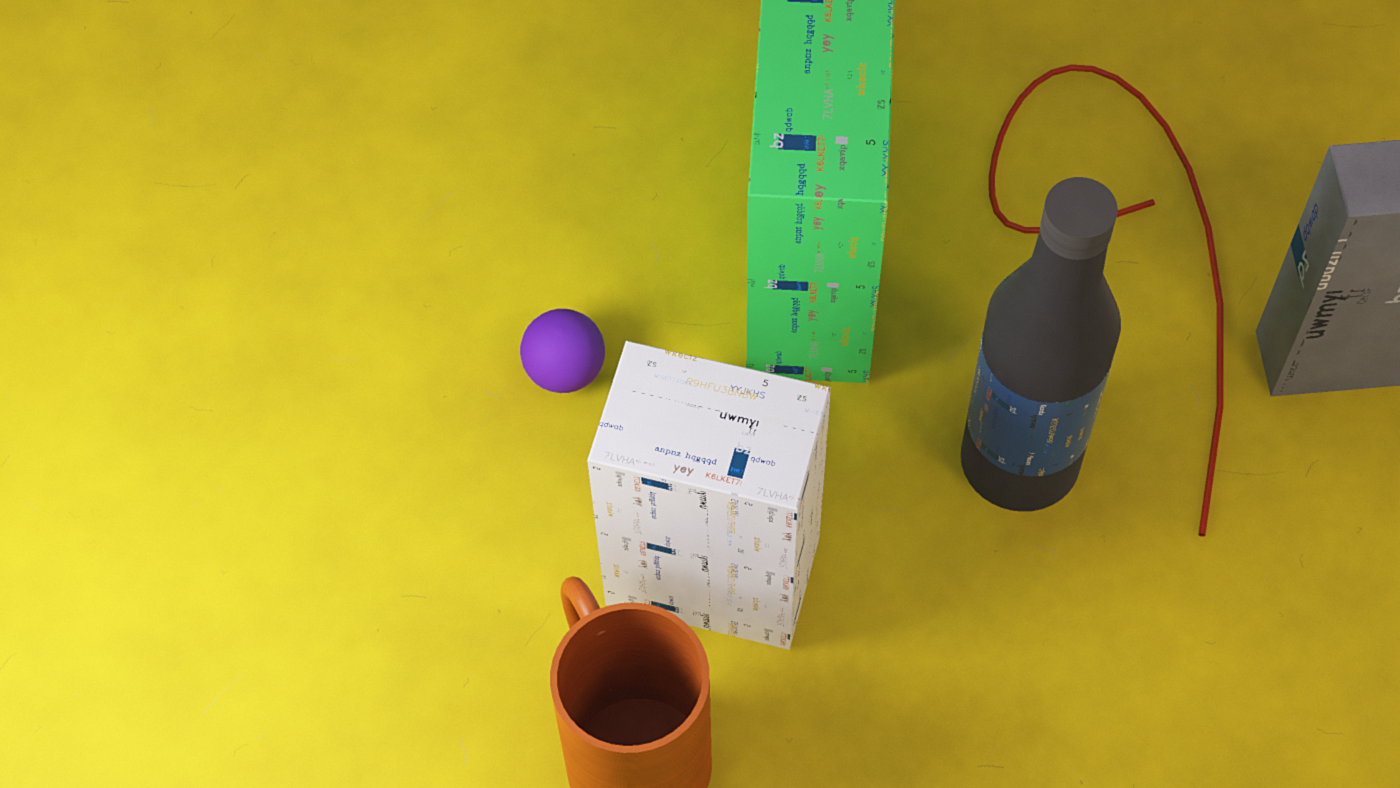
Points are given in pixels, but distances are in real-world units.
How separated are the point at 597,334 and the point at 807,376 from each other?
0.359ft

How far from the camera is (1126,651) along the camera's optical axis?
1114mm

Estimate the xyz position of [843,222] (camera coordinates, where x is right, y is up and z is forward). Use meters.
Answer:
(0.065, 0.078, 1.051)

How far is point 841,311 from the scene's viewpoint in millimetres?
1122

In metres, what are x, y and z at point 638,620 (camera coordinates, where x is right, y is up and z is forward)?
(-0.027, -0.099, 1.016)

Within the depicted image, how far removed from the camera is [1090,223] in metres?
0.96

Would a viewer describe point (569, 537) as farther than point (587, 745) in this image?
Yes

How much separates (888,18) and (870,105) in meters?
0.05

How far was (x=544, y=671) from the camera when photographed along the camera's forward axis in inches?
43.83

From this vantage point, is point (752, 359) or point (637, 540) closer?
point (637, 540)

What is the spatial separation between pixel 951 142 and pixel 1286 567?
0.959 feet

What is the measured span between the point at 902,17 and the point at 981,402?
29.7 centimetres

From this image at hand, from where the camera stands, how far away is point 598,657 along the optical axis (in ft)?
3.42

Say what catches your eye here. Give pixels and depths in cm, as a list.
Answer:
- box [818,186]: 103.9 cm
- mug [630,696]: 109.8 cm

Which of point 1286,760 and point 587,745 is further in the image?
point 1286,760

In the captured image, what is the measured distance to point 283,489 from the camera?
116.1cm

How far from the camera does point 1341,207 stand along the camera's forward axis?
40.82 inches

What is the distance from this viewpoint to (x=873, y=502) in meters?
1.15
